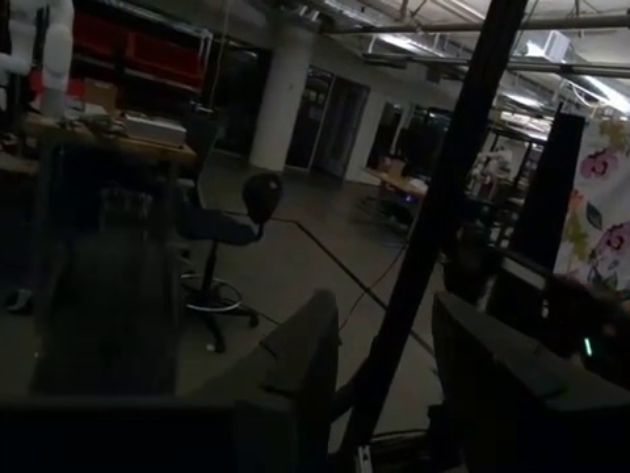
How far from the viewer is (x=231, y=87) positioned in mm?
5709

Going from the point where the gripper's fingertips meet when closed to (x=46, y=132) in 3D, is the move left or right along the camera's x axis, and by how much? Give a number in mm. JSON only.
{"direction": "left", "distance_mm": 1242}

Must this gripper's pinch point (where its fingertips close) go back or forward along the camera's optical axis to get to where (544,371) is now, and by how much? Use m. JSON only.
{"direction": "back", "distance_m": 0.046}

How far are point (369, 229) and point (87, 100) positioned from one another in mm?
3921

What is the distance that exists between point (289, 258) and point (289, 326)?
403.3 centimetres

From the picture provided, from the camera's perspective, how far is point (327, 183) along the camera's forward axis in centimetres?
662.9

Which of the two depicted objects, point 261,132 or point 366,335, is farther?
point 261,132

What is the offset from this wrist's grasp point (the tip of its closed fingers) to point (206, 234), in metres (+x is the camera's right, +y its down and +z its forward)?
(-0.614, -0.030, 2.307)

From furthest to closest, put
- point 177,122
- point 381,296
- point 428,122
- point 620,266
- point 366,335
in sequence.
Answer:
1. point 428,122
2. point 381,296
3. point 366,335
4. point 177,122
5. point 620,266

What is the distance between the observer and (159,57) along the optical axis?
361.9 cm

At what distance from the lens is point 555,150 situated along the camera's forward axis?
2.17 meters

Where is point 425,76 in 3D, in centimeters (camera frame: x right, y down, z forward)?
(162.0, -232.4, 607.4)

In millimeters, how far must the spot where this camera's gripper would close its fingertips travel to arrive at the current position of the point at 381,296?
3826

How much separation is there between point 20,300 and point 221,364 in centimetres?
106.3

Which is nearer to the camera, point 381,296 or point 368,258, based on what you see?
point 381,296

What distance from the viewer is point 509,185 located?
5.52m

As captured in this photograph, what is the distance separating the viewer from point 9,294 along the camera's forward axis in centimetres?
237.4

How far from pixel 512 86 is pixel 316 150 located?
2.81 m

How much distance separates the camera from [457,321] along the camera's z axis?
0.273 feet

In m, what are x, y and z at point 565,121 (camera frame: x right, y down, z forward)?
(1.330, -0.612, 2.144)

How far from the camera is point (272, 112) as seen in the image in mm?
5975

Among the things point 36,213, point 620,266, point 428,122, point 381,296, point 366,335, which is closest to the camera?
point 620,266

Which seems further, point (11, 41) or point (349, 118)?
point (349, 118)

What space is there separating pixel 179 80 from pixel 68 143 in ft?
5.73

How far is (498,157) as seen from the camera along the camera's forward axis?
562.0cm

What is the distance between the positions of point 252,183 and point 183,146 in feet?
1.44

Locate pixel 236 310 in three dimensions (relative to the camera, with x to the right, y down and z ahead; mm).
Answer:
(-477, 459, 2674)
